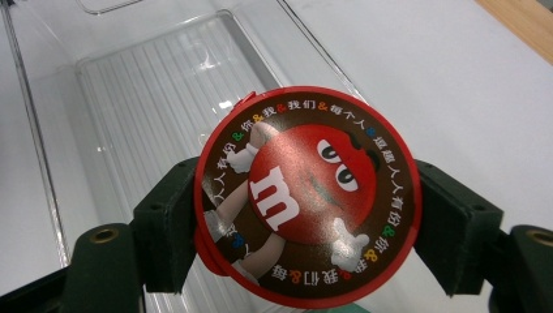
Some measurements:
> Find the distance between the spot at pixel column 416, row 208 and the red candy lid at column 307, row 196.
About 1.1 inches
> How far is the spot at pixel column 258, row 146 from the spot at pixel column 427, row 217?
About 1.9 inches
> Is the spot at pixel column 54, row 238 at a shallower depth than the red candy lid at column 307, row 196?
No
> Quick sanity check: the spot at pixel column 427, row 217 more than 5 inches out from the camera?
No
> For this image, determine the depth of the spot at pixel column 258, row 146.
About 3.0 inches
